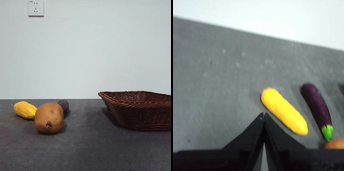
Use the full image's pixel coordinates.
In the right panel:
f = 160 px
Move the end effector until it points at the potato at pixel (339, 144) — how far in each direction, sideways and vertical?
5.5 inches right, 5.3 inches down

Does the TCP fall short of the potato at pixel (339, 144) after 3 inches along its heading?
yes

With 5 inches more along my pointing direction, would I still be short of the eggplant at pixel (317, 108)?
yes

